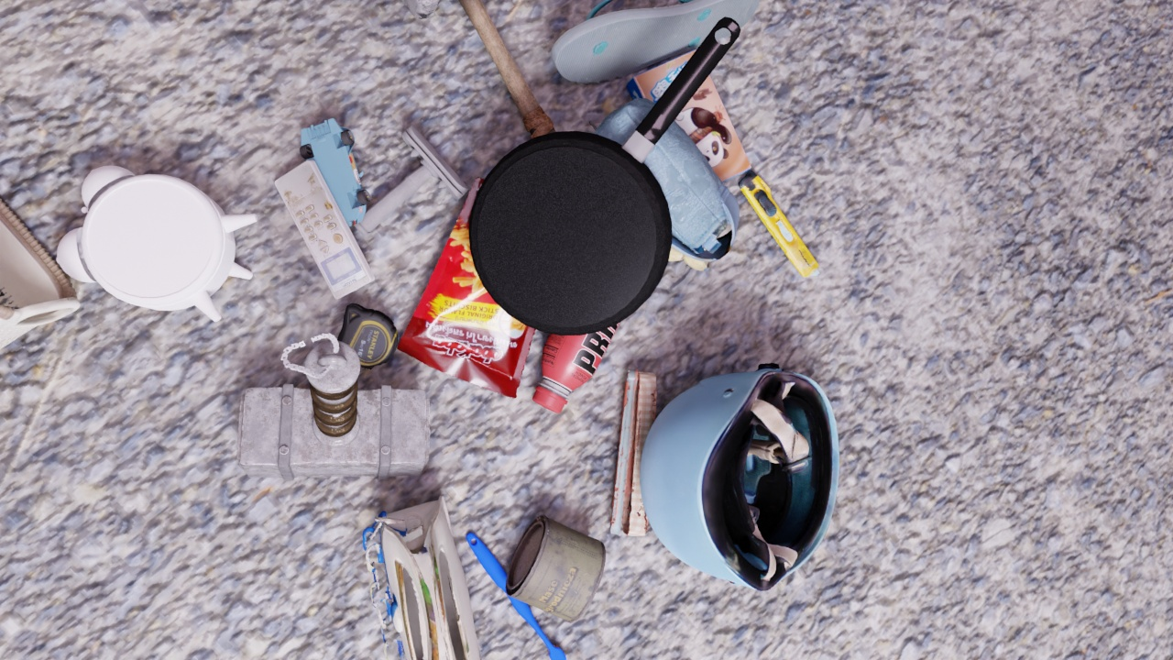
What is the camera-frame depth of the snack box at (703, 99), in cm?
96.6
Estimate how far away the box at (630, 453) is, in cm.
93.6
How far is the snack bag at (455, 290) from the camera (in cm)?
90.5
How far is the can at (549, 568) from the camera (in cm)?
88.6
